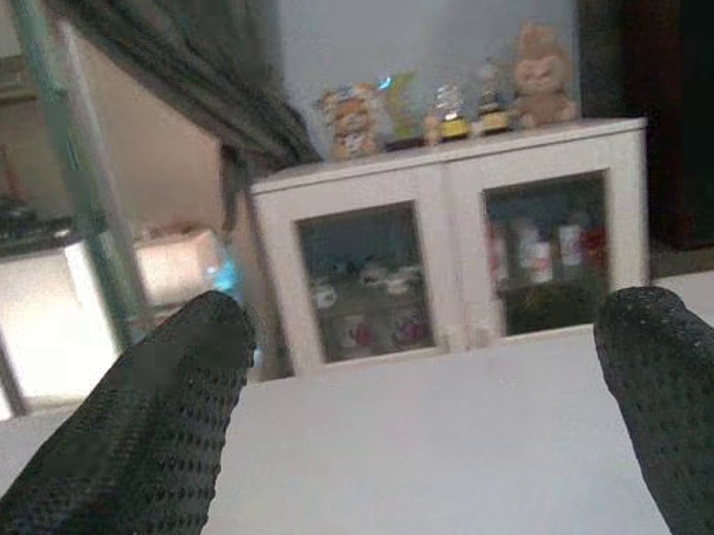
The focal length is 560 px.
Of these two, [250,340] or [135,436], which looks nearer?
[135,436]

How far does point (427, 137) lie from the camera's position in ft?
3.753

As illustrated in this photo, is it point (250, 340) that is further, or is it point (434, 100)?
point (434, 100)

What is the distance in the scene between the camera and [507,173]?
962 millimetres

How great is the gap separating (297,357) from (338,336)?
8.6 centimetres

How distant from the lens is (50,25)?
3.776 feet

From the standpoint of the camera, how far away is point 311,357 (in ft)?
3.388

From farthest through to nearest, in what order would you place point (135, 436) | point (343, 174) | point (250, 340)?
point (343, 174) > point (250, 340) > point (135, 436)

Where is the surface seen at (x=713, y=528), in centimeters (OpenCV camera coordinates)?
(4.4, 3.2, 6.6)

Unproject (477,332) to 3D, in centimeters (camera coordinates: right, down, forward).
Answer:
(22.4, 12.3, 103.5)

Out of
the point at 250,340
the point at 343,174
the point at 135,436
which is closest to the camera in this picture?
the point at 135,436

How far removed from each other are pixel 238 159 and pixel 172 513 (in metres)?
1.194

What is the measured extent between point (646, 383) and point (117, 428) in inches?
2.89

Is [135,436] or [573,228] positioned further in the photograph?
[573,228]

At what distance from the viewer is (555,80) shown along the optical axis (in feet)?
3.657

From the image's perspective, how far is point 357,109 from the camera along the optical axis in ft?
3.661

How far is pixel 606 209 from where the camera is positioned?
97.6 cm

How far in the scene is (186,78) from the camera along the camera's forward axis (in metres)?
1.135

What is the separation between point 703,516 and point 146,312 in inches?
52.60

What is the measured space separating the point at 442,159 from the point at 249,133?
42.8 cm

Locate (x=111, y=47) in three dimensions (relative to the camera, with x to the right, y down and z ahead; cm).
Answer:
(-47.3, -42.5, 110.7)

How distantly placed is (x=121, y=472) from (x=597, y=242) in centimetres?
106.0

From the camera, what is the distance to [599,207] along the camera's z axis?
0.985m
